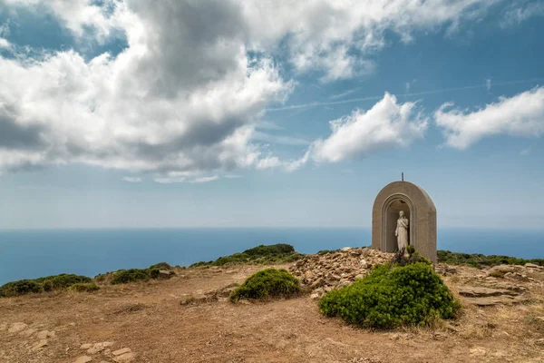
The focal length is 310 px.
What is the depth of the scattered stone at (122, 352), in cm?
596.5
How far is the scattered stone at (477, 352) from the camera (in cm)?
525.8
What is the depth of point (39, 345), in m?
6.594
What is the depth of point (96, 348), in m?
6.160
